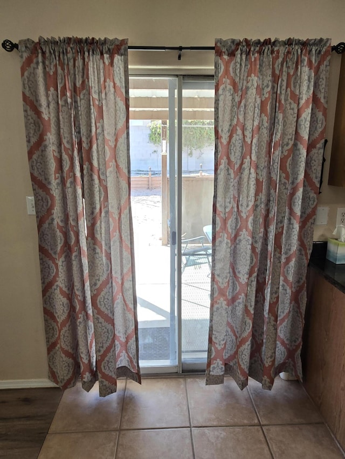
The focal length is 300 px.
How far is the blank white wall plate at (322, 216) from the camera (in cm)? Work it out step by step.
Edge pixels: (323, 206), (321, 225)
Physical span ≈ 12.4 cm
Span in pixels = √((323 − 321)² + (225 − 206)²) = 19 px
Depth = focal length × physical span ÷ span in pixels = 300 × 12.4 ÷ 19 = 195.8 cm
